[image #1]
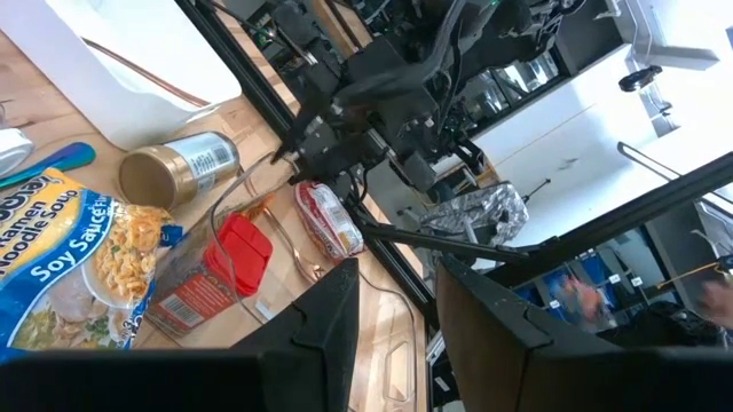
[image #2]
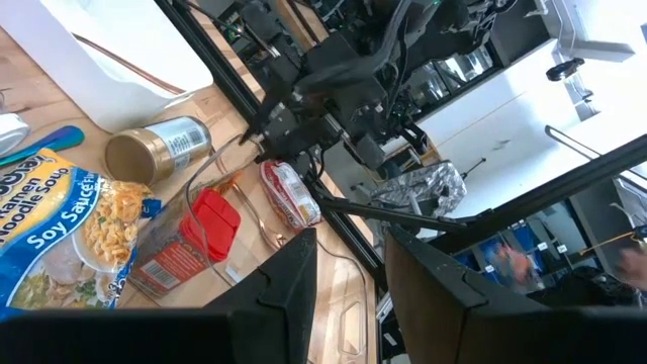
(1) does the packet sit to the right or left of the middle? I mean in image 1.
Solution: left
